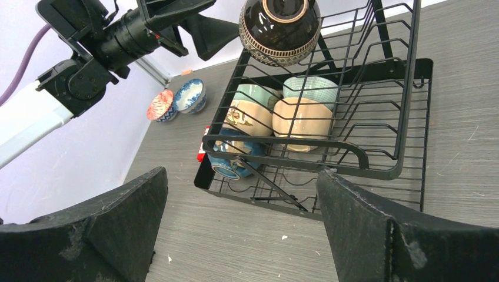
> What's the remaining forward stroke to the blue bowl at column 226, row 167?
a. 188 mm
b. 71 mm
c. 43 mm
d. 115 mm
a. 188 mm
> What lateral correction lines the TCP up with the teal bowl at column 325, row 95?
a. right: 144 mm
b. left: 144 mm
a. right: 144 mm
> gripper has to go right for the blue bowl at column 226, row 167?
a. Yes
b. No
b. No
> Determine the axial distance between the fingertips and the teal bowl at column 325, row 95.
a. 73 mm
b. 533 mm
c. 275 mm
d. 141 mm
c. 275 mm
